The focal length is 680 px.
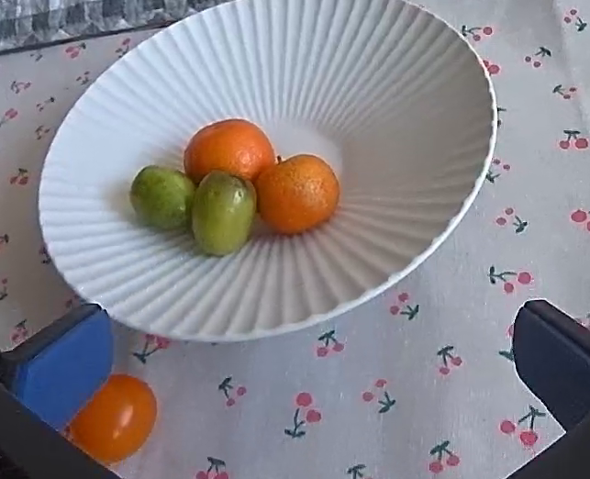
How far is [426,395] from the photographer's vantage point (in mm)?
253

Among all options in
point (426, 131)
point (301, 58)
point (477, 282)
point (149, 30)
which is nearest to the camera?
point (477, 282)

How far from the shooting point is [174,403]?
278mm

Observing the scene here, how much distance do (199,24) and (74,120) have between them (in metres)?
0.09

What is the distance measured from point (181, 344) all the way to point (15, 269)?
11.4cm

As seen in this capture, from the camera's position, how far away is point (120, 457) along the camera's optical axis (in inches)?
10.15

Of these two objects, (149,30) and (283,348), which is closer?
(283,348)

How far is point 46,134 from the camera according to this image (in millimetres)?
402

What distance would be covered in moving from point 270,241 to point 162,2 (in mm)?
215

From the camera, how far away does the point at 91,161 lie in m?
0.33

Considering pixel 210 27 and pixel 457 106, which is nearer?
pixel 457 106

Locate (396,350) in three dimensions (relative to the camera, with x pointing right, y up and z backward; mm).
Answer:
(40, -45, -268)

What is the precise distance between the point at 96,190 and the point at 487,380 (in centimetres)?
19.7

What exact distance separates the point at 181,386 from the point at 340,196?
0.365ft

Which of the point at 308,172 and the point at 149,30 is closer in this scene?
the point at 308,172

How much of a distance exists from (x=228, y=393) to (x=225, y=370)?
1.1 centimetres

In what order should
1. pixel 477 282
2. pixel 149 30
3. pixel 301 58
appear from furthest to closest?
1. pixel 149 30
2. pixel 301 58
3. pixel 477 282

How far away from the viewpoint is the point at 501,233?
0.29 m

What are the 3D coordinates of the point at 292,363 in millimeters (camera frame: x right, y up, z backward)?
(-1, -51, -277)

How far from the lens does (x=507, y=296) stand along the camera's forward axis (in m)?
0.27

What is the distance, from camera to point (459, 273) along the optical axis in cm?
28.2

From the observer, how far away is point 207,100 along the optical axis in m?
0.36

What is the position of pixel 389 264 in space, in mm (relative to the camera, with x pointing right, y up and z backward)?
(34, -9, -248)
